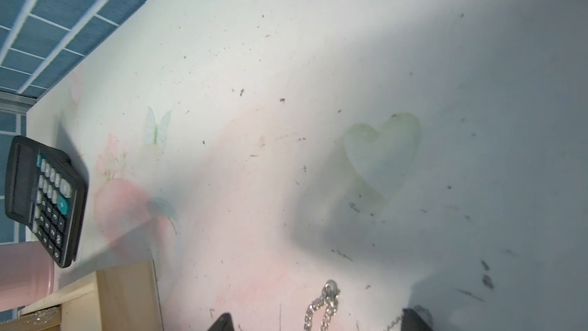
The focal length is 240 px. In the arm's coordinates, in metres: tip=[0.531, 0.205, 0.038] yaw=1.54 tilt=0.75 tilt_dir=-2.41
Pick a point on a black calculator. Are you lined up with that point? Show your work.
Black calculator: at (44, 201)
Going straight down, the gripper lands at: (337, 302)
Error right in the image ≈ -0.409 m
Error up in the image ≈ 0.040 m
Image right, in the arm's axes = (cos(yaw), sin(yaw)) = (cos(1.54), sin(1.54)) = (0.031, 1.000)
Image up, in the arm's axes = (-sin(yaw), cos(yaw)) = (-1.000, 0.031)
Move = error right · image right + error up · image up = -0.409 · (0.031, 1.000) + 0.040 · (-1.000, 0.031) = (-0.053, -0.408) m
Target = tip + move = (0.531, 0.205) + (-0.053, -0.408) = (0.478, -0.203) m
Distance to move = √((-0.053)² + (-0.408)²) = 0.411 m
Lined up (within 0.02 m)? 0.411 ≥ 0.02, so no
